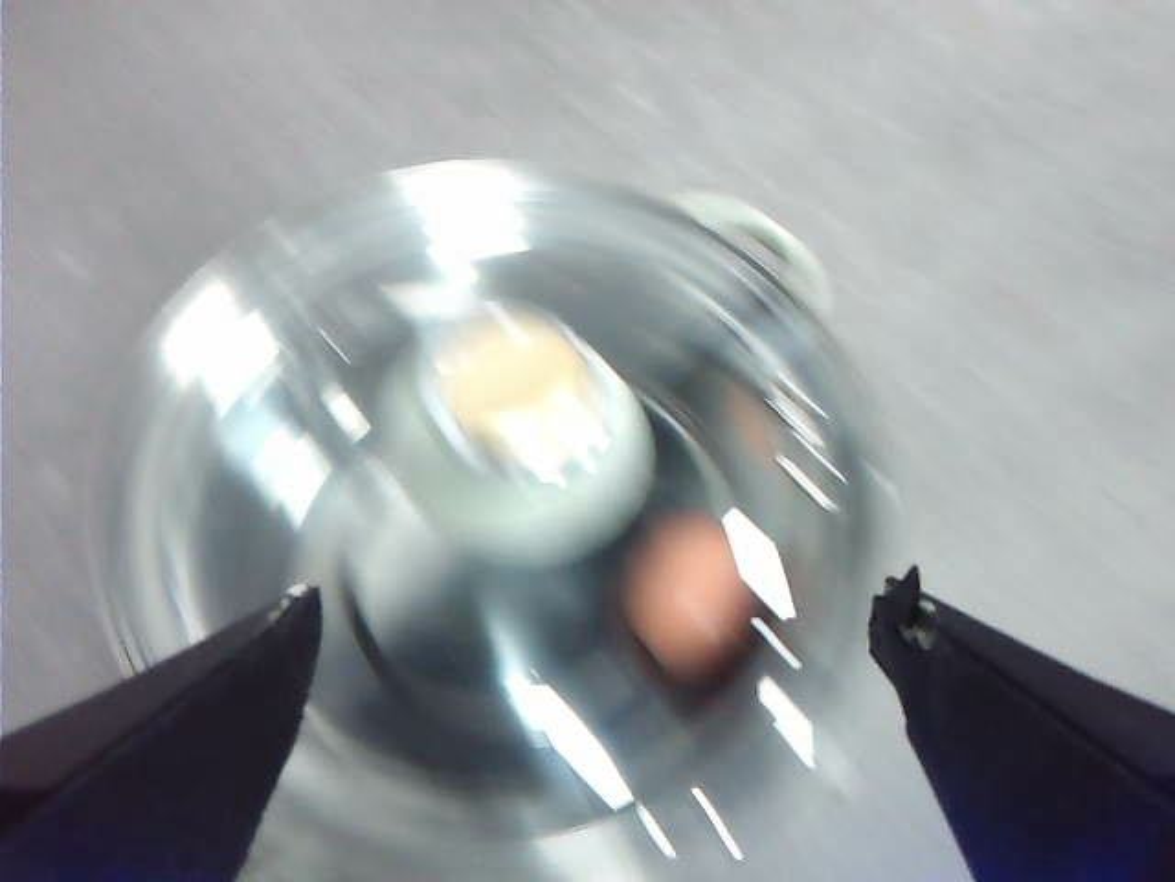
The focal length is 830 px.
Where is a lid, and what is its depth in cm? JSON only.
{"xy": [496, 403], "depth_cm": 21.2}
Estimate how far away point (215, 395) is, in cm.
27.0
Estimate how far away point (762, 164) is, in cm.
51.6
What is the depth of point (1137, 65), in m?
0.591
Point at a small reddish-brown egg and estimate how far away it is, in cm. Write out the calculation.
Pixel: (687, 598)
Opposite edges: (628, 624), (737, 575)
Size in pixels = √((737 - 628)² + (624 - 575)²) = 120 px
Physical size ≈ 4.7 cm
Distance = focal length × physical size / size in pixels = 830 × 4.7 / 120 = 32.5 cm
